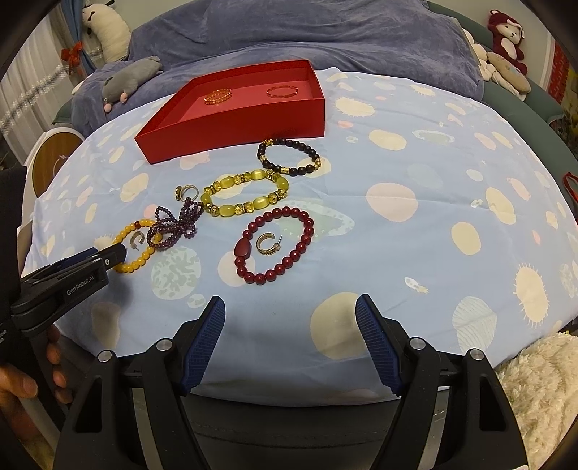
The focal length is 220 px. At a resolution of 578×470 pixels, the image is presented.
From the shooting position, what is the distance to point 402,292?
0.14m

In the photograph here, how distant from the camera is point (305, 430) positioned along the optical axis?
10.3 centimetres

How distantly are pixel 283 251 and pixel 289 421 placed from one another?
0.12m

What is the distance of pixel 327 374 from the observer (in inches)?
4.63

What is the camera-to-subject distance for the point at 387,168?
0.672 ft

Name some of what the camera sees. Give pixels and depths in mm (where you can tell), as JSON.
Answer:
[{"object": "amber bracelet", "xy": [137, 251]}, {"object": "dark bead bracelet", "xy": [289, 157]}, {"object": "dark red bracelet", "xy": [276, 246]}, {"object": "tangled purple strand", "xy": [175, 225]}, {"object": "ring", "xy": [186, 191]}, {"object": "red tray", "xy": [231, 119], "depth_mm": 214}]

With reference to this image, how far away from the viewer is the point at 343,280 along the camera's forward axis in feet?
0.49

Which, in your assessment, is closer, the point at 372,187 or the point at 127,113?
the point at 372,187

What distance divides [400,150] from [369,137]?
0.04 metres

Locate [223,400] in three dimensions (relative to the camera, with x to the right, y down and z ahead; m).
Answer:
(-0.045, 0.105, 0.118)

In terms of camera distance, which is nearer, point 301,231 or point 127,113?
point 301,231

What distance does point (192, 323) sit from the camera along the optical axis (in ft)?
0.29

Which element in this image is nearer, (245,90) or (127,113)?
(245,90)

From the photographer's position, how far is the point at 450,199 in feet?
0.58

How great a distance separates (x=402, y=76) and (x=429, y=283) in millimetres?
990

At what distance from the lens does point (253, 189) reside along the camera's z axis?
20.5 cm

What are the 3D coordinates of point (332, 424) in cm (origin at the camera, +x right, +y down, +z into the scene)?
(2.6, 11.2, 10.3)

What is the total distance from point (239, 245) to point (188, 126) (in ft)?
0.54
